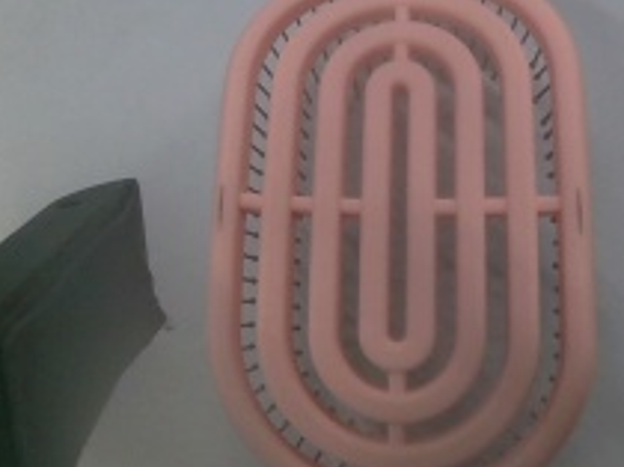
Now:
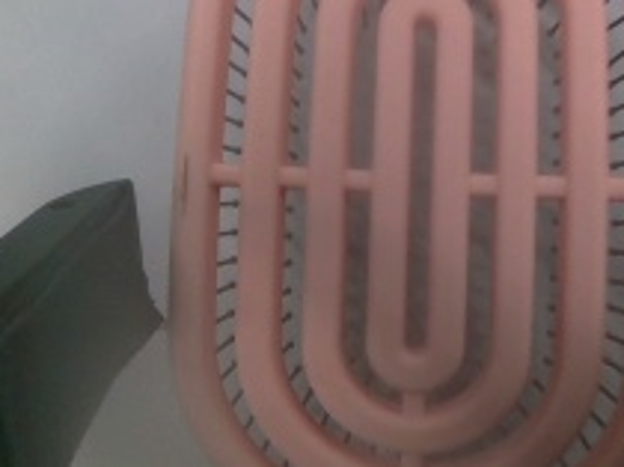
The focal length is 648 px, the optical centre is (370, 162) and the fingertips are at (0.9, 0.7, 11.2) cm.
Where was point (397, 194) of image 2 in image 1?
[381, 216]
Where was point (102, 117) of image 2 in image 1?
[147, 174]
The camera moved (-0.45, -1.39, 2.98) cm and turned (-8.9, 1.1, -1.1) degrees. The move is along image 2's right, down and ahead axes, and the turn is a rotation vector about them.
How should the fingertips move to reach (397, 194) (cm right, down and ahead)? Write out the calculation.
In image 1: (381, 216)
Lens distortion: small
Without the rotation = (381, 216) rotated by (8.9, -1.1, 1.1) degrees = (368, 115)
Disparity in y = 115 - 194 = -79 px
Pixels from centre = 115 - 162 = -47 px
Depth = (focal length * move down - pixels from centre * move ahead) / disparity = (648 * (-1.39) - (-47) * 2.98) / (-79) = (-900.72 - (-140.06)) / (-79) = -760.66 / (-79) = 9.6 cm
Right of the camera = (x - centre x) * depth / focal length = (397 - 370) * 9.6 / 648 = 0.4 cm
Down from the camera = (y - centre y) * depth / focal length = (194 - 162) * 9.6 / 648 = 0.5 cm
Offset = (right, down, depth) - fingertips = (0.4, 0.5, 9.6) - (0.9, 0.7, 11.2) = (-0.5, -0.2, -1.6) cm
Would the fingertips close on that exact spot? yes
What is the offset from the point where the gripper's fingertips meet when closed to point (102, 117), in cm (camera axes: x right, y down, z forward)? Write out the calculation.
In image 1: (147, 174)
Lens distortion: small
Without the rotation = (147, 174) rotated by (8.9, -1.1, 1.1) degrees = (131, 68)
Disparity in y = 68 - 117 = -49 px
Pixels from centre = 68 - 162 = -94 px
Depth = (focal length * move down - pixels from centre * move ahead) / disparity = (648 * (-1.39) - (-94) * 2.98) / (-49) = (-900.72 - (-280.12)) / (-49) = -620.6 / (-49) = 12.7 cm
Right of the camera = (x - centre x) * depth / focal length = (102 - 370) * 12.7 / 648 = -5.3 cm
Down from the camera = (y - centre y) * depth / focal length = (117 - 162) * 12.7 / 648 = -0.9 cm
Offset = (right, down, depth) - fingertips = (-5.3, -0.9, 12.7) - (0.9, 0.7, 11.2) = (-6.2, -1.6, 1.5) cm
Would the fingertips close on that exact spot? no
